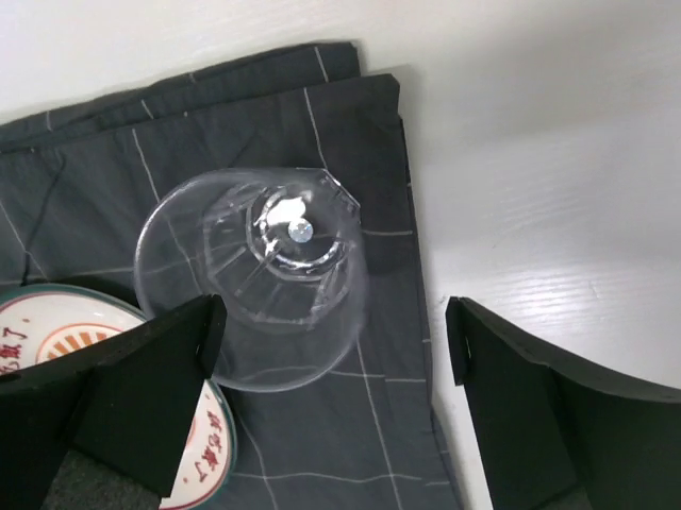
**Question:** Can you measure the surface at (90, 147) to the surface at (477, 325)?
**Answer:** ~220 millimetres

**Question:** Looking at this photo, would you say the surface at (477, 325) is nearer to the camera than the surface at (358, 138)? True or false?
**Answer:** true

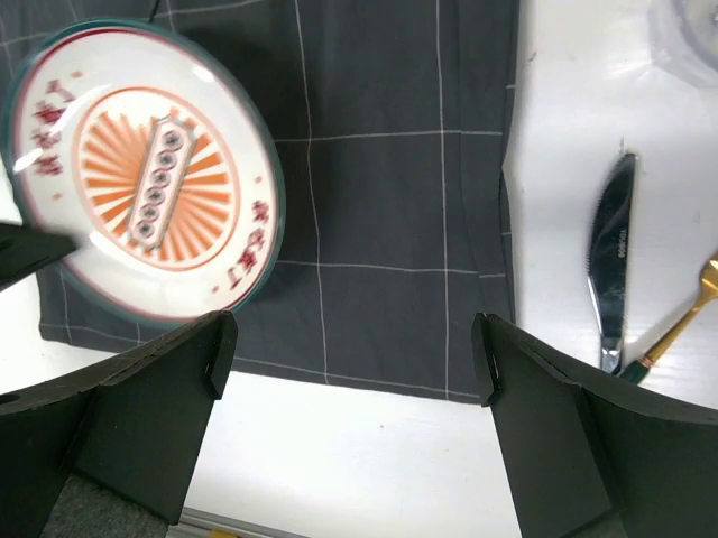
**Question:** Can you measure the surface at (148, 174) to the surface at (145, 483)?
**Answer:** ~244 millimetres

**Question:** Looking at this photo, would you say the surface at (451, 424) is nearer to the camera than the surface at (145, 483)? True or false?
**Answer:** false

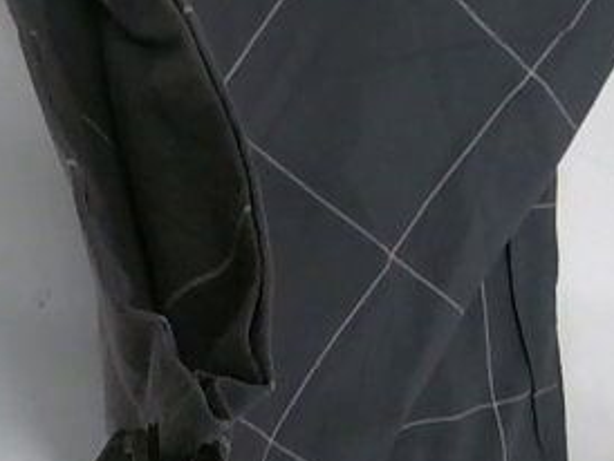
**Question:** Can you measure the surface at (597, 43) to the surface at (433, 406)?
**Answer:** ~170 millimetres

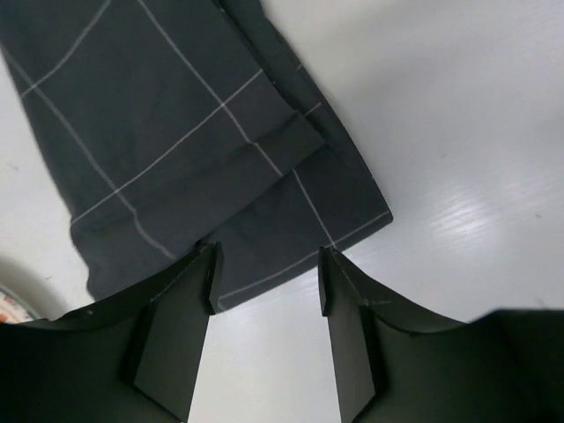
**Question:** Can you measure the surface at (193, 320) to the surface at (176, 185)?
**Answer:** ~145 millimetres

